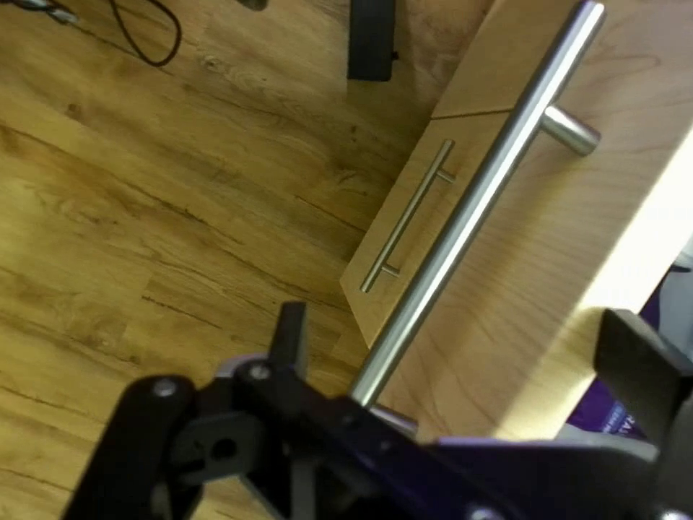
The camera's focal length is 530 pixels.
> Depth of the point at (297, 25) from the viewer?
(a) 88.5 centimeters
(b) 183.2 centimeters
a
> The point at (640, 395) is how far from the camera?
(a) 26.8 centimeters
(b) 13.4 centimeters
b
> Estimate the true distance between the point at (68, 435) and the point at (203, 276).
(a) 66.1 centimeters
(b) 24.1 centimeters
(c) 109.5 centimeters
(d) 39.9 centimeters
d
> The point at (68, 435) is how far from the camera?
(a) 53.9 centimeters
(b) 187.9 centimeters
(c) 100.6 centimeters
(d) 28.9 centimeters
c
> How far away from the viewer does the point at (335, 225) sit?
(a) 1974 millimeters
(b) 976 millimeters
b
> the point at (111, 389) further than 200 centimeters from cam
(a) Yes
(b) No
b
